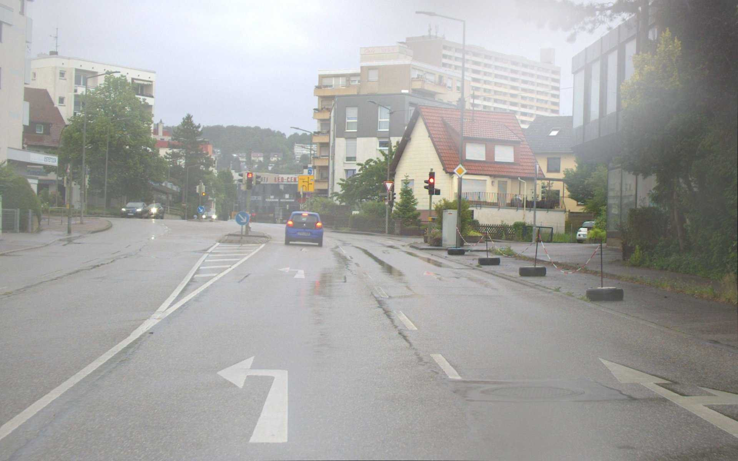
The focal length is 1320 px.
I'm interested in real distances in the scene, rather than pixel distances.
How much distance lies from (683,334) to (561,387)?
17.5 ft

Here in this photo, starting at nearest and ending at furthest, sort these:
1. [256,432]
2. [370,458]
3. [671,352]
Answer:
1. [370,458]
2. [256,432]
3. [671,352]

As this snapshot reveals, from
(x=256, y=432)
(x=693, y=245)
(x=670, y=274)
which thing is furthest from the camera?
(x=693, y=245)

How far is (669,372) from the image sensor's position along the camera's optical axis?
40.7 feet

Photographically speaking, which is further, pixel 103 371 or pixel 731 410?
pixel 103 371

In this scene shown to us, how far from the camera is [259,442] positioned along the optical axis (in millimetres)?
8489

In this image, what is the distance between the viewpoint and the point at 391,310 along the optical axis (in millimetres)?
19595

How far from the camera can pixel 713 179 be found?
31467 millimetres

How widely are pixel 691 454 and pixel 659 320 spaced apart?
9997 mm

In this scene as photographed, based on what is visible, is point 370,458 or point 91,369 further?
point 91,369

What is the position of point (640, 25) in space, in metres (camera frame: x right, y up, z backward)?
(7.48, 5.44, -35.95)

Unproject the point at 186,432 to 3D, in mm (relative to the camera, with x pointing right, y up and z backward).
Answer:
(-1203, -1376, -8826)

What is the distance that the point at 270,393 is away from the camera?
10.8 m

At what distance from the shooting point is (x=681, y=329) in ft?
54.8

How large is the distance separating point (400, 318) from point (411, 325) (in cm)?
88

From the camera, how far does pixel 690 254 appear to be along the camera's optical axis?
33214 mm

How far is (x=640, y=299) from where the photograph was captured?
22.3 m

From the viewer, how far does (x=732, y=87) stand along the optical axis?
23.8 meters

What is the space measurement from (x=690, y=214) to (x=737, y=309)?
1397 cm

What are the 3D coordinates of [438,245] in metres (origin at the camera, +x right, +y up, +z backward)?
(2.89, -0.79, -53.16)

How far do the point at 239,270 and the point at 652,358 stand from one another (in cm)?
1742

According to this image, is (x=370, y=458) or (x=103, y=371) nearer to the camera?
(x=370, y=458)

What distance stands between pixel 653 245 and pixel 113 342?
76.5 ft
